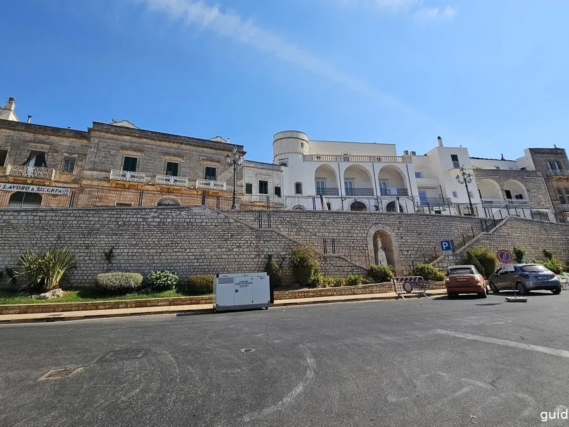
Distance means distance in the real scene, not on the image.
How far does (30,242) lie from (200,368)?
1482 cm

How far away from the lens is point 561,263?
21.1m

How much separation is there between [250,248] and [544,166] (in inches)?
1568

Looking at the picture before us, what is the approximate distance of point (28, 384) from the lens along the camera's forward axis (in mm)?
3634

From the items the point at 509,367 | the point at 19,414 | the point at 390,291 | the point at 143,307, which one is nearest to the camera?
the point at 19,414

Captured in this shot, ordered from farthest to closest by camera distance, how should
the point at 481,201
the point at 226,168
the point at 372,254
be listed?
the point at 481,201
the point at 226,168
the point at 372,254

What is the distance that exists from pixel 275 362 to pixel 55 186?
23.0m

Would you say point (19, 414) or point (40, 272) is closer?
point (19, 414)

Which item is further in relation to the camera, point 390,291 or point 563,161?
point 563,161

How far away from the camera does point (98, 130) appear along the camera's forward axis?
21425 millimetres

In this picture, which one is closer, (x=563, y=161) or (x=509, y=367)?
(x=509, y=367)

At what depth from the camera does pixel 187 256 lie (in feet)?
47.0

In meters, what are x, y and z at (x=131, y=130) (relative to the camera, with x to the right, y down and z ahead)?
(-12.94, -6.95, 22.29)

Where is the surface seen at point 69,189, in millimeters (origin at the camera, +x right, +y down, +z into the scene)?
(-15886, -1779, 19236)

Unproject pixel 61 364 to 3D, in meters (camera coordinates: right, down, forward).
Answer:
(-3.76, 2.54, 4.39)

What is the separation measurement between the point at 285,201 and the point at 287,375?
18331 mm

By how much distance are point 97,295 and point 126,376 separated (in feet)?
33.3

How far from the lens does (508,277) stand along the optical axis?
41.8 ft

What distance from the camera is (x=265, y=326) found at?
7056 mm

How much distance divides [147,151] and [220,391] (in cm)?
2340

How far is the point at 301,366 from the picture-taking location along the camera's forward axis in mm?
4091

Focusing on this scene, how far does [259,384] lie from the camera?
3490 millimetres

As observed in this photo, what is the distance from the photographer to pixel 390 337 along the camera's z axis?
5526 mm
